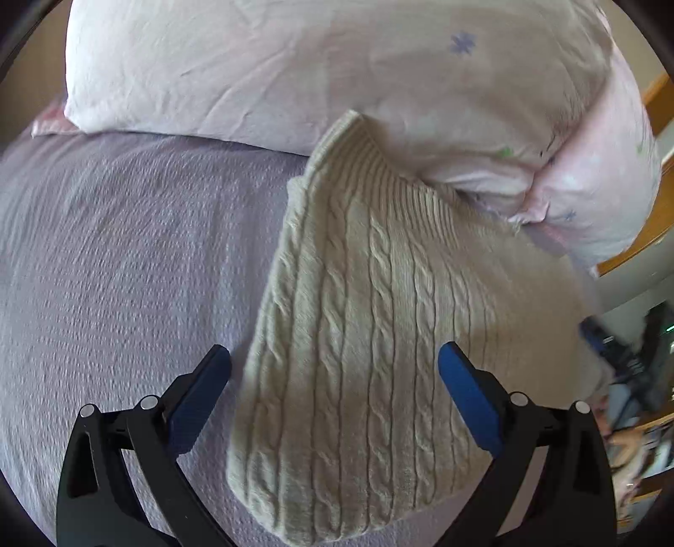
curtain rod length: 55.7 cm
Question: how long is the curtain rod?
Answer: the curtain rod is 55.7 cm long.

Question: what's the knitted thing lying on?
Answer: it's lying on the bed, on top of the sheet.

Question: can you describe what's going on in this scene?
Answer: a gripper with two black fingers and blue pads is positioned over a bed with a cable-knit garment spread out on it. pale pillows with small printed flowers sit at the top of the bed. the right edge shows a blurry, cluttered background with some dark equipment.

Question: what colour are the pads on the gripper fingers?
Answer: the pads are dark blue.

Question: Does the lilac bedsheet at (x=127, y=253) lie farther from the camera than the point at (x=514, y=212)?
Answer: No

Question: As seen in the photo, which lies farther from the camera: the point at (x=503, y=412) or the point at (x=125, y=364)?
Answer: The point at (x=125, y=364)

